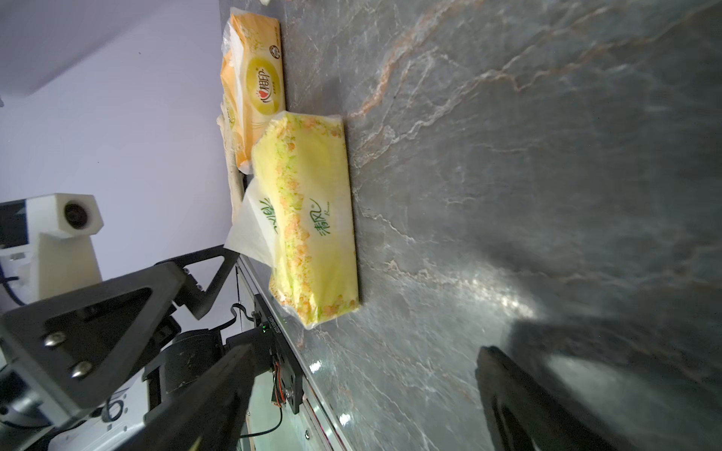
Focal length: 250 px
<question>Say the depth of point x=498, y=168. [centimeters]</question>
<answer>roughly 9.3 cm</answer>
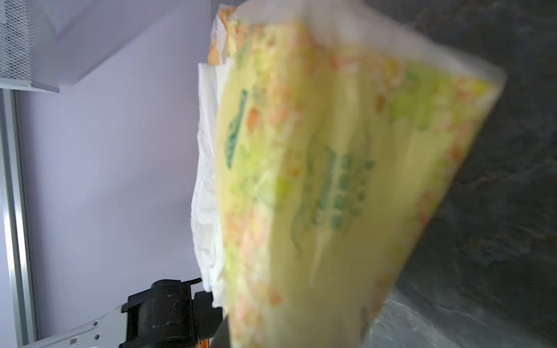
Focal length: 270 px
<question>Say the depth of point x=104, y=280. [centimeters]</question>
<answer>roughly 62.8 cm</answer>
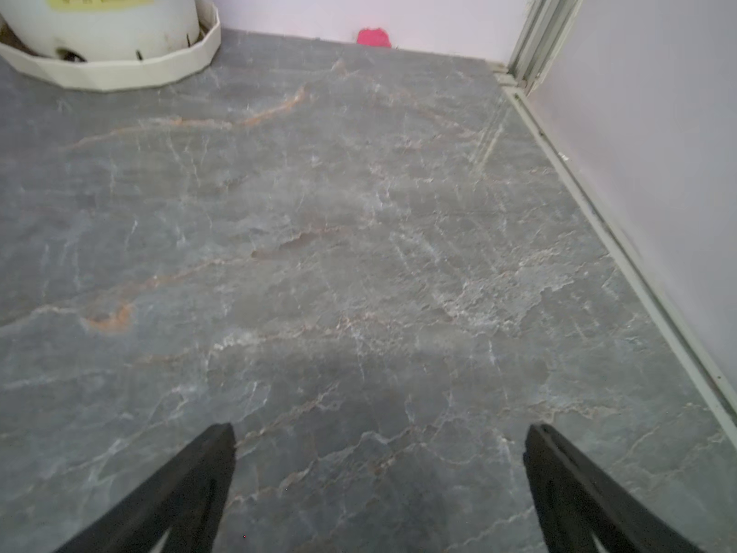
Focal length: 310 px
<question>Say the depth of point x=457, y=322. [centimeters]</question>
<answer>roughly 17.6 cm</answer>
